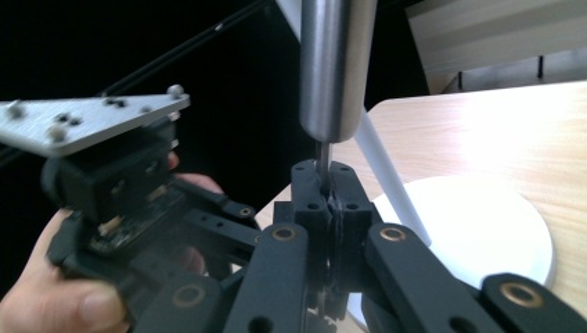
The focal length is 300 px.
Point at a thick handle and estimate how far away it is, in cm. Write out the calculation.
Location: (337, 65)
Edges: (301, 71), (366, 72)
Size in the image = sqrt((366 - 301)^2 + (72 - 71)^2) = 65 px
Physical size ≈ 1.7 cm
Depth = focal length * physical size / size in the image = 300 * 1.7 / 65 = 7.8 cm
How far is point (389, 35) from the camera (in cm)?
124.0
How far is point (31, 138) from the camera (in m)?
0.115
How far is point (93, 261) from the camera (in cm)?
13.4
